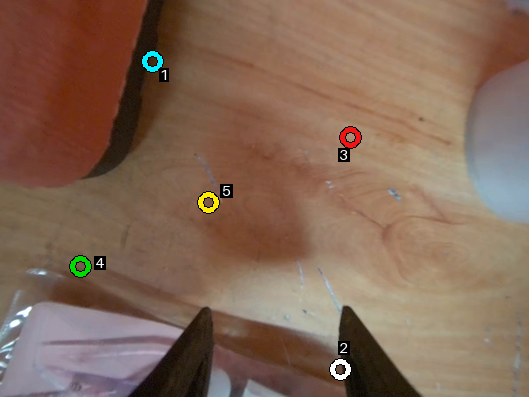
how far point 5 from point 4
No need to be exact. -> about 0.06 m
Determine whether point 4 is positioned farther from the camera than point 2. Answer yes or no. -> no
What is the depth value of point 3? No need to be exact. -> about 0.12 m
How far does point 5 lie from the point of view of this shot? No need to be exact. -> about 0.11 m
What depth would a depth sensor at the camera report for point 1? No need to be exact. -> about 0.10 m
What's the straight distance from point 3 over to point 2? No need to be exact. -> about 0.12 m
